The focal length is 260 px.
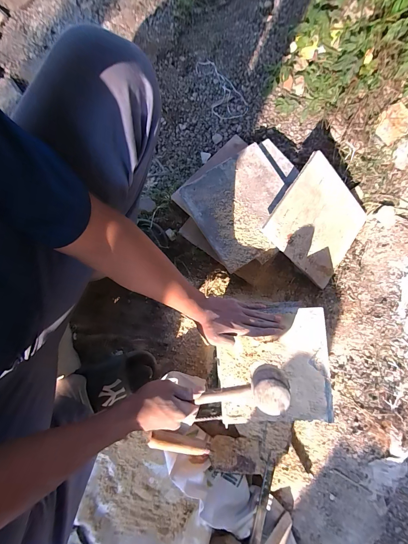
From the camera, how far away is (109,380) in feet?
1.897

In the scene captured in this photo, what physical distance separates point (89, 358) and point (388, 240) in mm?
864

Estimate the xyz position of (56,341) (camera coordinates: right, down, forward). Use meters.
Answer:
(-0.278, 0.131, 0.488)

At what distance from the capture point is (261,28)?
74.8 centimetres

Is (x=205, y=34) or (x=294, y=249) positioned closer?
(x=294, y=249)

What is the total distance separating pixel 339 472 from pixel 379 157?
2.759ft

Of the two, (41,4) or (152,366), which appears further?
(41,4)

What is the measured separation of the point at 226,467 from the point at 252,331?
0.330 meters

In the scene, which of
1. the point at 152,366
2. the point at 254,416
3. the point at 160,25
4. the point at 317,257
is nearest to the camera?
the point at 254,416

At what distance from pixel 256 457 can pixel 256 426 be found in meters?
0.062

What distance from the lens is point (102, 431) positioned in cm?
37.2

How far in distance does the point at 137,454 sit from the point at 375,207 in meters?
0.909

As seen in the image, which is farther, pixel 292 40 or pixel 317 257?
pixel 292 40

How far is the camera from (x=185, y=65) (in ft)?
2.473

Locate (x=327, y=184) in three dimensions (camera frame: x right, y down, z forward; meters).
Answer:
(0.306, -0.218, 0.641)

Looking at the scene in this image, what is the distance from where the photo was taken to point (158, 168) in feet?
2.405

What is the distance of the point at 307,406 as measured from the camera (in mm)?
534

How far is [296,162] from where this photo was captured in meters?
0.739

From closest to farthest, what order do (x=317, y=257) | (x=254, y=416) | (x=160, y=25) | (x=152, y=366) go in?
(x=254, y=416)
(x=152, y=366)
(x=317, y=257)
(x=160, y=25)

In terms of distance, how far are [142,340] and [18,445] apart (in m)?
0.353

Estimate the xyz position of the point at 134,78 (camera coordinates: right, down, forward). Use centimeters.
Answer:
(-7.5, -20.8, 27.8)

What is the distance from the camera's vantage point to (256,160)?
2.195 feet

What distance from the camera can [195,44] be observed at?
0.745 metres
